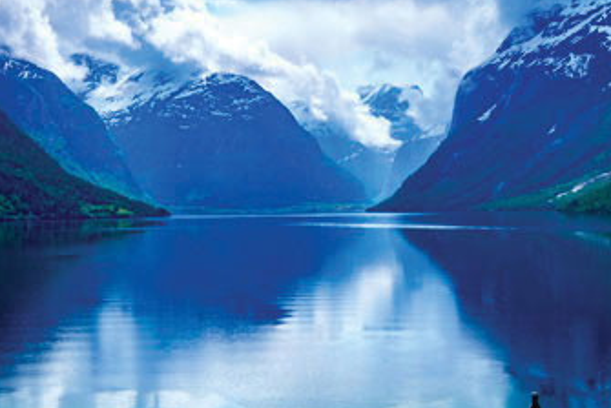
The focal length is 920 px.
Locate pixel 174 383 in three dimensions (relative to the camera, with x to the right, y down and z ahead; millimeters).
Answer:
(-8826, 12104, 62132)

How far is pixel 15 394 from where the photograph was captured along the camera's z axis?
57234mm

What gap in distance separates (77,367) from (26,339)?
13272 millimetres

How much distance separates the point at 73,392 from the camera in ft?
192

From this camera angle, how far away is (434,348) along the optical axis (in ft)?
248

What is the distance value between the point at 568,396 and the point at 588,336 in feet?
79.6

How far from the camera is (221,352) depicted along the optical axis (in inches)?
2941

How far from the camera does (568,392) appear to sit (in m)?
57.1

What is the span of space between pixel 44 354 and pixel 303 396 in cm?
2407

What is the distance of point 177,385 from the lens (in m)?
61.5

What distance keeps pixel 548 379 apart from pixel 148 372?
27822 millimetres

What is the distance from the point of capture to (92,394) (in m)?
58.3

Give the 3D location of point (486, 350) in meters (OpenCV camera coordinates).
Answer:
(14.56, 11.85, 73.81)

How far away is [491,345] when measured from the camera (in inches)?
3006

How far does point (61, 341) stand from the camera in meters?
78.1

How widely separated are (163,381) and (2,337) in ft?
74.4

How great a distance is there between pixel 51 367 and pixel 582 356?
130 ft

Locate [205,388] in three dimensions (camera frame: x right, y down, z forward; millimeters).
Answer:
(-6549, 12120, 60324)
